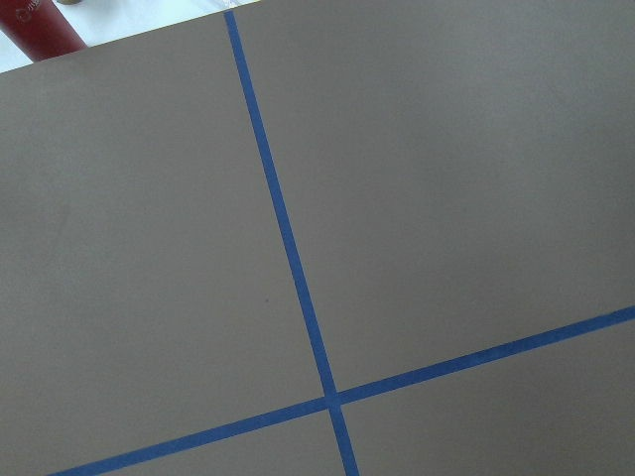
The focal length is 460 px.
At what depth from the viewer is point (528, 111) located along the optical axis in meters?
0.433

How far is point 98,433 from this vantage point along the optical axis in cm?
37.9

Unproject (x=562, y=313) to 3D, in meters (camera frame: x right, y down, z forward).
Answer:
(0.203, 0.061, 0.384)

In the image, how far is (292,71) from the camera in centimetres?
45.7

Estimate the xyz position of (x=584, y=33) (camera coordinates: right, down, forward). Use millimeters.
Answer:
(262, -204, 451)

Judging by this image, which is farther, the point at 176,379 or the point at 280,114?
the point at 280,114

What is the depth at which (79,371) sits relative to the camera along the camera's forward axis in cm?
39.3

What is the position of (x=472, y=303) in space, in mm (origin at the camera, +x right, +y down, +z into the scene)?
(131, 53, 390)

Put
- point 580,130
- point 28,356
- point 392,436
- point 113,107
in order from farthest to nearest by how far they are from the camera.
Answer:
point 113,107
point 580,130
point 28,356
point 392,436

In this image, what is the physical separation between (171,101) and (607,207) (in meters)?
0.417

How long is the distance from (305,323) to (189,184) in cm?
16.9

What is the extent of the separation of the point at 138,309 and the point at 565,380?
1.186ft

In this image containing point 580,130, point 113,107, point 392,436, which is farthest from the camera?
point 113,107

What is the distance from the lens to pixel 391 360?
1.254 ft

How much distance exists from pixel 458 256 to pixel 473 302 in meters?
0.042

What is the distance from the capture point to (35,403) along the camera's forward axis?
0.388m

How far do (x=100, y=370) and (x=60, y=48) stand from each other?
38.0 cm

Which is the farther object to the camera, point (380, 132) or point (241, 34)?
point (241, 34)

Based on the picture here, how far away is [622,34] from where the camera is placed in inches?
17.68

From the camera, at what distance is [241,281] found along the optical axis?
406mm

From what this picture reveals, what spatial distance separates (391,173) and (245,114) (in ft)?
0.499

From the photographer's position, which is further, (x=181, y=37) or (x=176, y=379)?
(x=181, y=37)

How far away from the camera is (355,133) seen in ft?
1.431
